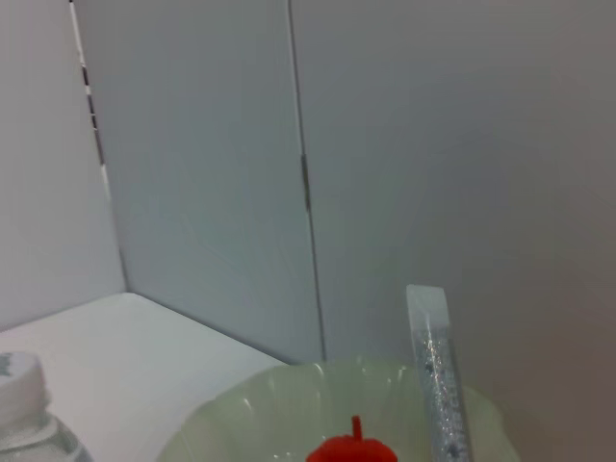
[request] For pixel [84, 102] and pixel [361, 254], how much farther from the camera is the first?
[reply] 29.1 centimeters
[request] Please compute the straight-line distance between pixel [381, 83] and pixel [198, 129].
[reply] 25.0 centimeters
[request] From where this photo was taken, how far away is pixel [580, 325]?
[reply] 34.5 centimeters
